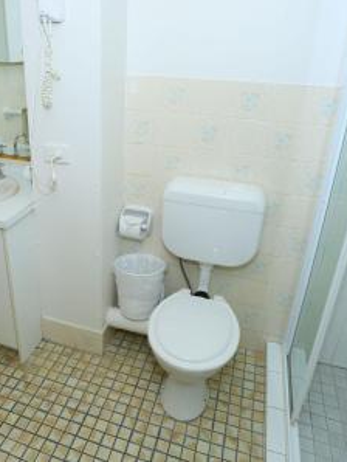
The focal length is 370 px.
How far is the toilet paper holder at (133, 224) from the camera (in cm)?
182.9
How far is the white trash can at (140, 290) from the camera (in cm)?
184.0
